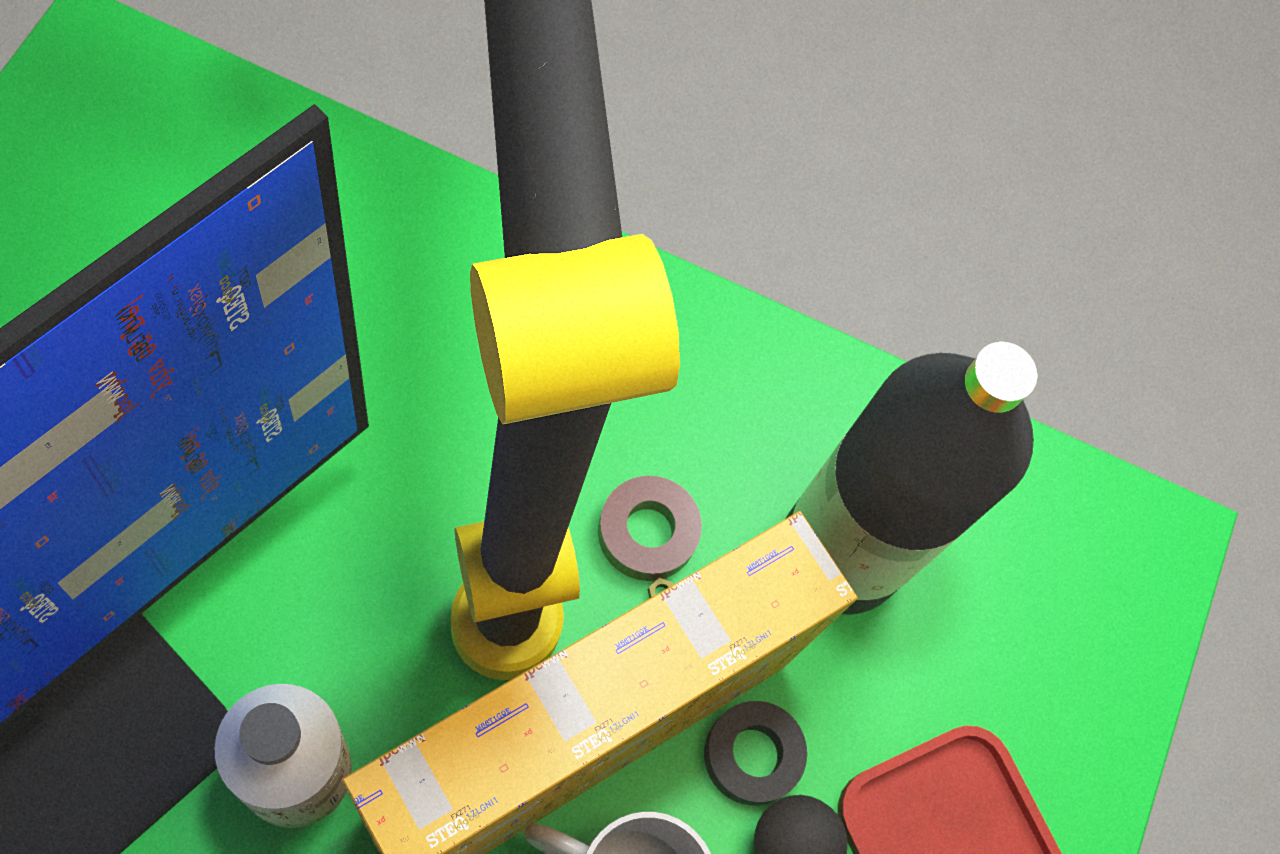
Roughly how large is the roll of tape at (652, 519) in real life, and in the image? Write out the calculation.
Actual size ≈ 7.0 cm
Endpoints: (628, 575), (670, 480)
Size in pixels = √((670 - 628)² + (575 - 480)²) = 104 px
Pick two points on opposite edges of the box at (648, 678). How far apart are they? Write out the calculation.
Actual size ≈ 27.5 cm
Endpoints: (373, 839), (837, 568)
Size in pixels = √((837 - 373)² + (839 - 568)²) = 537 px
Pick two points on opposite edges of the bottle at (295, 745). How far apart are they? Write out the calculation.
Actual size ≈ 6.5 cm
Endpoints: (241, 800), (331, 710)
Size in pixels = √((331 - 241)² + (800 - 710)²) = 127 px
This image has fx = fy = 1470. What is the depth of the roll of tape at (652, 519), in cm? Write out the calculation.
Depth = focal length × actual size / size in pixels = 1470 × 7.0 / 104 = 98.9 cm
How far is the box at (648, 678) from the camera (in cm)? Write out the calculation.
Depth = focal length × actual size / size in pixels = 1470 × 27.5 / 537 = 75.3 cm
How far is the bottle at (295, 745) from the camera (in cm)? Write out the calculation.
Depth = focal length × actual size / size in pixels = 1470 × 6.5 / 127 = 75.2 cm
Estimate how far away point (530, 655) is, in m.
0.903
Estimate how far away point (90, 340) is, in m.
0.566
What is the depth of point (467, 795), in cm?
71.9
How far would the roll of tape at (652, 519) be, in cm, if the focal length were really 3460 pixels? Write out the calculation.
Depth = focal length × actual size / size in pixels = 3460 × 7.0 / 104 = 232.9 cm
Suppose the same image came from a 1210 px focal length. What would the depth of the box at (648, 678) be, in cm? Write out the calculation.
Depth = focal length × actual size / size in pixels = 1210 × 27.5 / 537 = 62.0 cm
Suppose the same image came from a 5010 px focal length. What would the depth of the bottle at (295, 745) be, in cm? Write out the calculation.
Depth = focal length × actual size / size in pixels = 5010 × 6.5 / 127 = 256.4 cm
